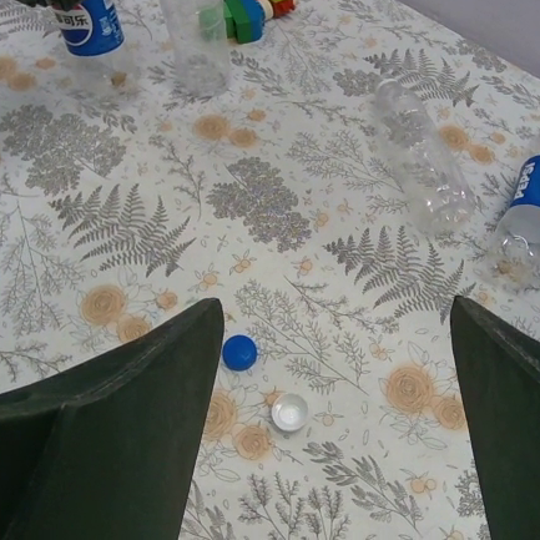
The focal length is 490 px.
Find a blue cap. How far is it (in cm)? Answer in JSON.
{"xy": [238, 352], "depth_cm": 42.8}
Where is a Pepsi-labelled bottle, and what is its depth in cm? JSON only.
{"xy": [524, 246], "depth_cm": 49.7}
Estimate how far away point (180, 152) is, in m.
0.548
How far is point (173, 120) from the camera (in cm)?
57.2
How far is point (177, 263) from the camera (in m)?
0.478
